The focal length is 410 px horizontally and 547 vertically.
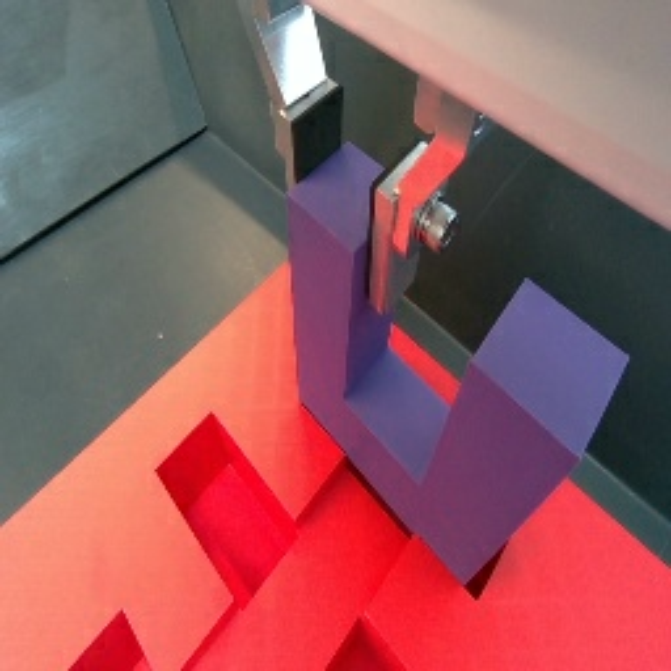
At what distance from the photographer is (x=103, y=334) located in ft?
0.993

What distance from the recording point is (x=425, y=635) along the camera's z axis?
0.161m

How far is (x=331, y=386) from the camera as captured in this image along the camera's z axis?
0.588 feet

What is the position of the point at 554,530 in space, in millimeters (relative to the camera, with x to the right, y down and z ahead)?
(100, 65, 179)

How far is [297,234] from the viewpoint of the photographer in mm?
144

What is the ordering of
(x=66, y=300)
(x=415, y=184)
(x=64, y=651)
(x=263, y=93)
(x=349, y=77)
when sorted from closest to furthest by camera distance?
(x=415, y=184) → (x=64, y=651) → (x=349, y=77) → (x=66, y=300) → (x=263, y=93)

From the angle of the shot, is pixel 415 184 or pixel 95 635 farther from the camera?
pixel 95 635

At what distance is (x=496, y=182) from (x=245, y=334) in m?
0.165

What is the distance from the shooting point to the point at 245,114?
1.240 feet

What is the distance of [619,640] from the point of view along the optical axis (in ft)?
0.522

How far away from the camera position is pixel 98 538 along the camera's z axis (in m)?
0.180

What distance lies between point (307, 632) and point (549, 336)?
13.0cm

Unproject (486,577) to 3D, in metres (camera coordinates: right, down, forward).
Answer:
(0.069, 0.079, 0.176)

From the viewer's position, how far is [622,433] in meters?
0.236

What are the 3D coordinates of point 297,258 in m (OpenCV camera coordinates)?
(-0.011, -0.021, 0.151)

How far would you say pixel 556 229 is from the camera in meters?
0.231

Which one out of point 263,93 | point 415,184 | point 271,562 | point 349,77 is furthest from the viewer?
point 263,93

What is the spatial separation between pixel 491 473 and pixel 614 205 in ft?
0.502

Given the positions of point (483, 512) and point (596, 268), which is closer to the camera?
point (483, 512)

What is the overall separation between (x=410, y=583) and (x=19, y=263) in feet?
1.181

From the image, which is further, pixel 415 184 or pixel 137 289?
pixel 137 289

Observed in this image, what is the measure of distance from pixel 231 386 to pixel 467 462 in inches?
5.05

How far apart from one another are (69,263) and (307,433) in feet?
0.848
